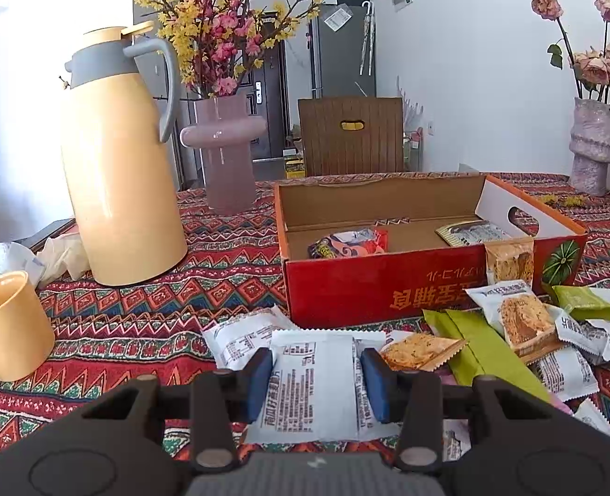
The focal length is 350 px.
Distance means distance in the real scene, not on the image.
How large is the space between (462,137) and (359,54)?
68.09 inches

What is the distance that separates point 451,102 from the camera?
164.0 centimetres

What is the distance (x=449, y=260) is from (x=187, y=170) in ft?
12.239

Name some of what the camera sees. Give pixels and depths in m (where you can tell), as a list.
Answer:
- box (416, 281): 0.281 m
- mug (0, 328)
- flask (122, 160): 0.340 m
- white packet (315, 379): 0.126 m

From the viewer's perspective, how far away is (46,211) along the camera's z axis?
2568 millimetres

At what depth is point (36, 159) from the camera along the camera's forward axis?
7.732 feet

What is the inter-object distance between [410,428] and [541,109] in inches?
52.51

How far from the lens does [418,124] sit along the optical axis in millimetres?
2111

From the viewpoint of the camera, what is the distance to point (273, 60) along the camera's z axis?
4328 millimetres

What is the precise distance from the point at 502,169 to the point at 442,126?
61.7 centimetres

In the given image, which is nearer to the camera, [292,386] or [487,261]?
[292,386]

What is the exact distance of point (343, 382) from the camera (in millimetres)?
124

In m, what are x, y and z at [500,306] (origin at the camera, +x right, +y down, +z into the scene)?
(0.138, 0.039, 0.215)

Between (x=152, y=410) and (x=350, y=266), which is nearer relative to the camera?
(x=152, y=410)

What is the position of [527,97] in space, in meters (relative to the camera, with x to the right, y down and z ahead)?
(0.824, -0.582, 1.028)

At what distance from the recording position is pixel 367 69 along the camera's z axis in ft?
9.384

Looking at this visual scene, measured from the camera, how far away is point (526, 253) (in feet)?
0.880

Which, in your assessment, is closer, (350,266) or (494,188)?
(350,266)
